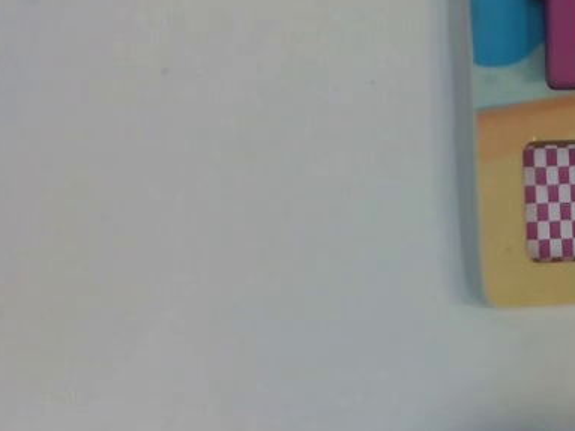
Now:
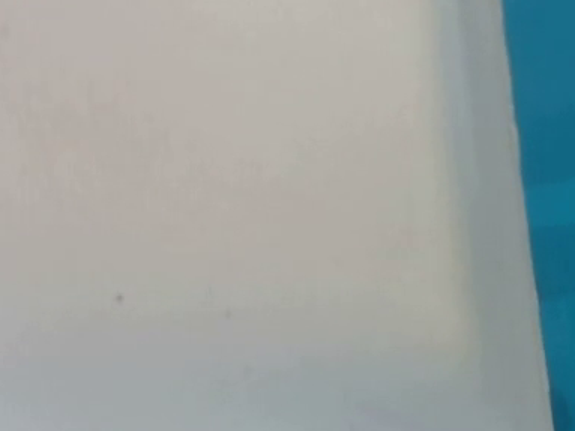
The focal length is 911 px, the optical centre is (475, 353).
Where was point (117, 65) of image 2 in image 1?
out of view
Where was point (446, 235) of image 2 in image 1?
out of view
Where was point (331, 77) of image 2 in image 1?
out of view
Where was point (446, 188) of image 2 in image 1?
out of view
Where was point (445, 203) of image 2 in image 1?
out of view
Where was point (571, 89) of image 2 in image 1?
out of view
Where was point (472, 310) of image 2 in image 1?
out of view
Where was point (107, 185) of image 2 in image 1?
out of view
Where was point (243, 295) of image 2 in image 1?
out of view
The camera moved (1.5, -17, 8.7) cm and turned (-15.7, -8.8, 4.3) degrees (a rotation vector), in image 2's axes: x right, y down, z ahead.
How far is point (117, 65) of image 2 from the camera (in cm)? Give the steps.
In image 1: out of view, so can't triangulate
Estimated depth ≈ 12.3 cm
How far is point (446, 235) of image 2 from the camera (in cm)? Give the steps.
In image 1: out of view, so can't triangulate
Estimated depth ≈ 12.9 cm
